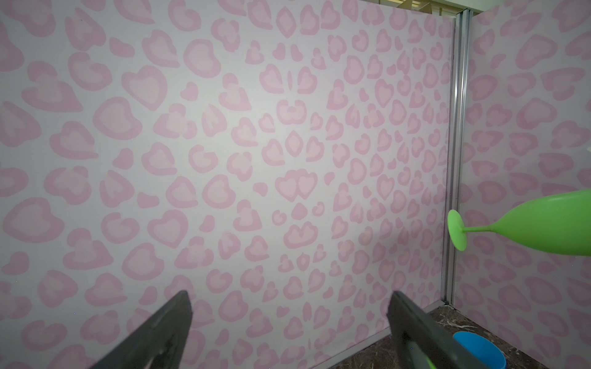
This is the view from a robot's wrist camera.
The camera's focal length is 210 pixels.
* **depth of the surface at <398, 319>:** 8.5 cm
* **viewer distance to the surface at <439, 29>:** 66.0 cm
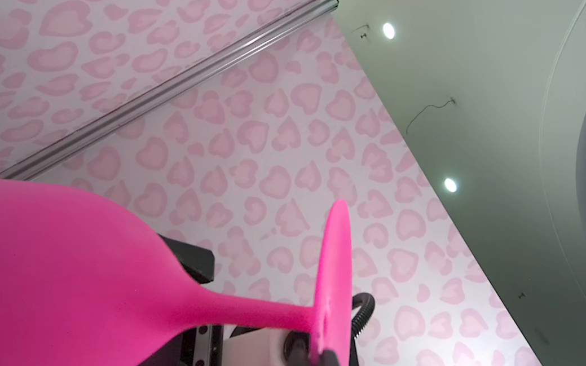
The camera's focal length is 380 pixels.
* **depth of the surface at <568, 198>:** 205.9 cm
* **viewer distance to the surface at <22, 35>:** 53.7 cm
